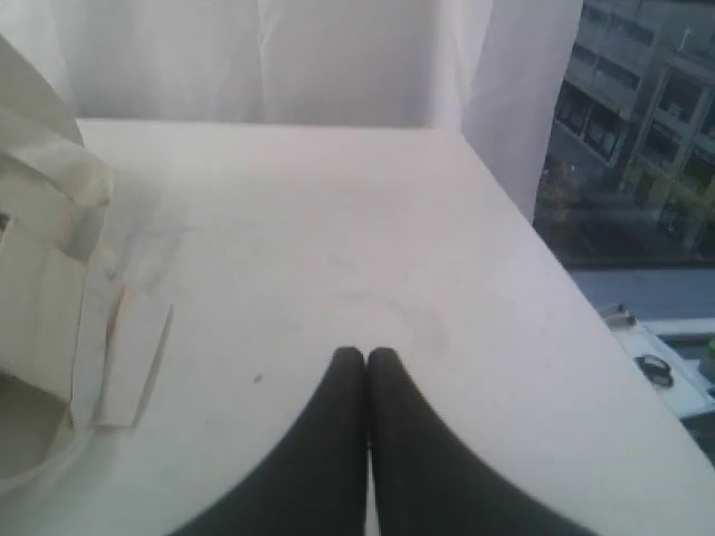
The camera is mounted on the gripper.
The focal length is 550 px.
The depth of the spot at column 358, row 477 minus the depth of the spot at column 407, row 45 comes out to -0.725 metres.
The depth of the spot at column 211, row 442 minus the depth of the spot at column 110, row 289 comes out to -0.102 metres.
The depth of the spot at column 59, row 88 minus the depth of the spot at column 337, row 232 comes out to 0.249 metres.
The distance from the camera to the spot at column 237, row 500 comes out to 0.067 metres.
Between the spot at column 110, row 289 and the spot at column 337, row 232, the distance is 0.206 metres.
